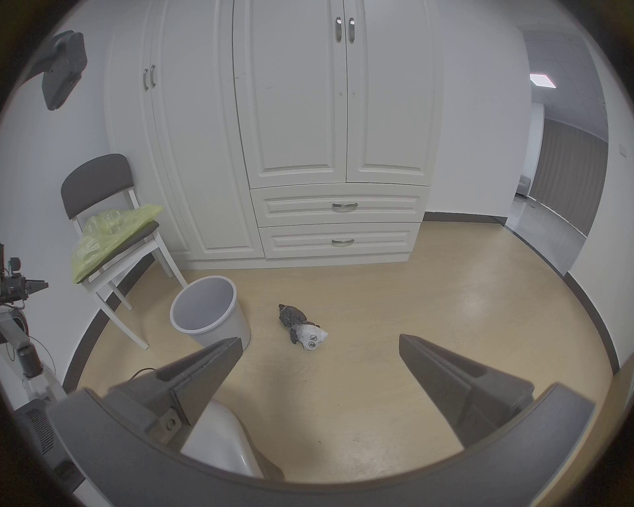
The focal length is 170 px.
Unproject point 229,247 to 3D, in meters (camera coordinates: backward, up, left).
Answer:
(-0.837, 0.032, 0.458)

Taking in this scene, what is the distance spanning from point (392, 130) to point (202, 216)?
906mm

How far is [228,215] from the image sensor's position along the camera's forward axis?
0.72 metres

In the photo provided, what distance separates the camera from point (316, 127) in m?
0.53

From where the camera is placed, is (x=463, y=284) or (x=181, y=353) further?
(x=463, y=284)

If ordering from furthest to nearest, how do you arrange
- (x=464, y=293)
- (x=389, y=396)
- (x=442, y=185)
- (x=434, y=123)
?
(x=442, y=185) > (x=464, y=293) > (x=434, y=123) > (x=389, y=396)

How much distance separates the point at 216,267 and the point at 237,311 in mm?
577

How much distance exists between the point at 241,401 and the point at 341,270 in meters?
0.73

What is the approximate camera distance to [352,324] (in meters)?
0.64

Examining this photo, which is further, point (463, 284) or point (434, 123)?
point (463, 284)

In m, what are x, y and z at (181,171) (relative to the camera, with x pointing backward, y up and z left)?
(-0.577, 0.361, 0.593)

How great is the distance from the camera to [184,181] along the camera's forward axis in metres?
0.61

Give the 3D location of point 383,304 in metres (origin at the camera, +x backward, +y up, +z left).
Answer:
(-0.708, -0.226, -0.299)

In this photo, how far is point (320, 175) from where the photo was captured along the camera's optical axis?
635 millimetres

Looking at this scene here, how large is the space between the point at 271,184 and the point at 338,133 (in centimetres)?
32.1

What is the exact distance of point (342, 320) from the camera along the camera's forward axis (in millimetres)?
657

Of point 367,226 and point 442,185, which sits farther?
point 442,185

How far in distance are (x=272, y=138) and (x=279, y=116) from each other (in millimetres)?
85

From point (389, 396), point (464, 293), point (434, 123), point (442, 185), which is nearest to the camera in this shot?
point (389, 396)

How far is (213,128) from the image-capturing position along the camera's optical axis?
19.52 inches

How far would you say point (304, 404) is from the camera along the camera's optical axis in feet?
1.35

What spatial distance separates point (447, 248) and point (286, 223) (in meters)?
1.11

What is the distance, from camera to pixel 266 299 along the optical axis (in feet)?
2.48
